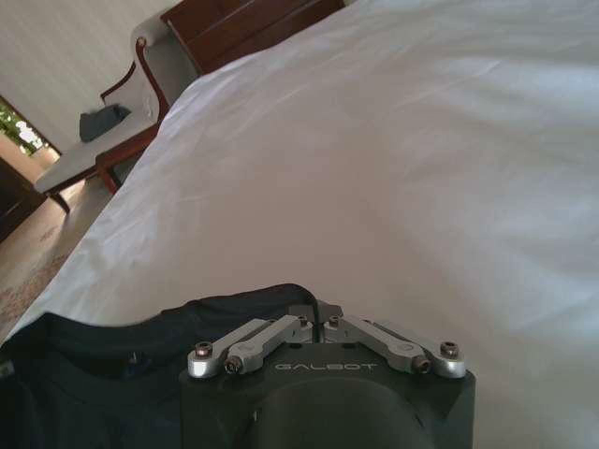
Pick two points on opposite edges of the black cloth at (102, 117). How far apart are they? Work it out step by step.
Actual size ≈ 43.7 cm
Endpoints: (80, 131), (122, 106)
Apparent size = √((122 − 80)² + (131 − 106)²) = 49 px
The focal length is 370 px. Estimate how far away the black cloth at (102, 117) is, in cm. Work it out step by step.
Depth = focal length × actual size ÷ apparent size = 370 × 43.7 ÷ 49 = 330.0 cm
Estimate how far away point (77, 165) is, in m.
3.10
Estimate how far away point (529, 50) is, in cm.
42.9
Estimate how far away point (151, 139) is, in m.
1.43
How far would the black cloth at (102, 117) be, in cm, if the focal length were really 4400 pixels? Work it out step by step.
Depth = focal length × actual size ÷ apparent size = 4400 × 43.7 ÷ 49 = 3924.1 cm
